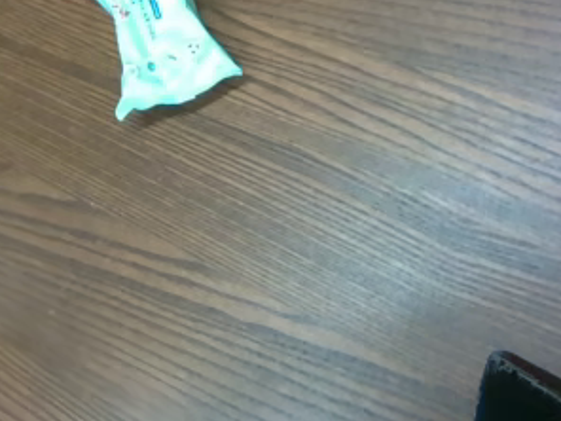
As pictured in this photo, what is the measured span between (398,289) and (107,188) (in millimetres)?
206

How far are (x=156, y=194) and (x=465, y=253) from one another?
196 millimetres

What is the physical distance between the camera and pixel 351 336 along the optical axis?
379mm

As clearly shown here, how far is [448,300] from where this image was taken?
0.37 metres

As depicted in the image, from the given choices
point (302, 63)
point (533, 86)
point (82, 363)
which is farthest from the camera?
point (82, 363)

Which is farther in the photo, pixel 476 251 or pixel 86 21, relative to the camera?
pixel 86 21

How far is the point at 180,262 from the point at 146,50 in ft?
0.47

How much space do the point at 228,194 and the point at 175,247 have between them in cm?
5.1

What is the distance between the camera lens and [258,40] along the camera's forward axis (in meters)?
0.41

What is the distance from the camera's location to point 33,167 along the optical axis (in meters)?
0.44

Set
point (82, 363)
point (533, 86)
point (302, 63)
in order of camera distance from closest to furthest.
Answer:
point (533, 86)
point (302, 63)
point (82, 363)

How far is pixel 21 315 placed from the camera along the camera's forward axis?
43.9 cm

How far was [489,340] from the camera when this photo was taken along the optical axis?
1.183 feet

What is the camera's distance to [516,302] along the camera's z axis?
358mm

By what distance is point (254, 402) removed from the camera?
15.39 inches

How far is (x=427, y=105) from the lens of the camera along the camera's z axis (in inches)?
14.79

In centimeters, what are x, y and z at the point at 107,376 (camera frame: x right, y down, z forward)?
(-11.9, 11.4, 41.8)

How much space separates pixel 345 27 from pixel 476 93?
87 millimetres

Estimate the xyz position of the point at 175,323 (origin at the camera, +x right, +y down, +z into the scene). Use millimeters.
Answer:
(-70, 74, 407)

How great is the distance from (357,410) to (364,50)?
214mm

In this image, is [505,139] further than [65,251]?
No

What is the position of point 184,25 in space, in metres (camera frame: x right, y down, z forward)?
(-0.062, -0.119, 0.385)

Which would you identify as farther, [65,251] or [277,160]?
[65,251]
